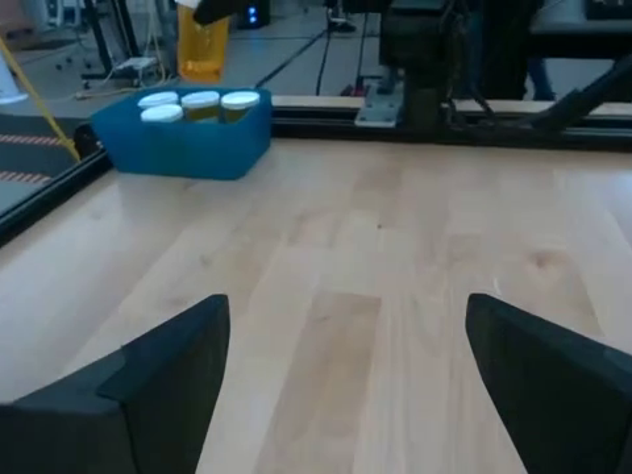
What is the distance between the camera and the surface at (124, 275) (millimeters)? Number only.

342

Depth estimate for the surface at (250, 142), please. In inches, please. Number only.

18.7

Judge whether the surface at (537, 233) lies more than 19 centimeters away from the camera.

yes

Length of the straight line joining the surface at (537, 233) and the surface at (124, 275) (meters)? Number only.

0.344

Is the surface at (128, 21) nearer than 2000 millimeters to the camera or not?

no

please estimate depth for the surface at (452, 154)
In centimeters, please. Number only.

49.5

